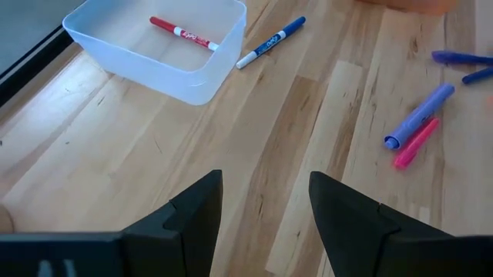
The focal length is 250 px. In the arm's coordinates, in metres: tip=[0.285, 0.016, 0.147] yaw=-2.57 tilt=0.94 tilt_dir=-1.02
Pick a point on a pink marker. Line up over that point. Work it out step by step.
Pink marker: at (404, 158)
Going straight down, the gripper lands at: (255, 248)
Offset right in the picture ≈ 0.159 m
Offset up in the picture ≈ 0.086 m
Picture right, in the arm's axes = (cos(yaw), sin(yaw)) = (cos(-2.57), sin(-2.57)) = (-0.841, -0.541)
Picture up, in the arm's axes = (-sin(yaw), cos(yaw)) = (0.541, -0.841)
Move = offset right · picture right + offset up · picture up = 0.159 · (-0.841, -0.541) + 0.086 · (0.541, -0.841) = (-0.087, -0.158) m
Goal = tip + move = (0.285, 0.016) + (-0.087, -0.158) = (0.198, -0.142) m
Length of the move = √((-0.087)² + (-0.158)²) = 0.180 m
Lined up already (within 0.02 m)? 0.180 ≥ 0.02, so no
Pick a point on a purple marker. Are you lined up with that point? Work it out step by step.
Purple marker: at (397, 138)
Going straight down, the gripper lands at: (255, 248)
Offset right in the picture ≈ 0.154 m
Offset up in the picture ≈ 0.106 m
Picture right, in the arm's axes = (cos(yaw), sin(yaw)) = (cos(-2.57), sin(-2.57)) = (-0.841, -0.541)
Picture up, in the arm's axes = (-sin(yaw), cos(yaw)) = (0.541, -0.841)
Move = offset right · picture right + offset up · picture up = 0.154 · (-0.841, -0.541) + 0.106 · (0.541, -0.841) = (-0.072, -0.172) m
Goal = tip + move = (0.285, 0.016) + (-0.072, -0.172) = (0.213, -0.156) m
Length of the move = √((-0.072)² + (-0.172)²) = 0.186 m
Lined up (within 0.02 m)? 0.186 ≥ 0.02, so no
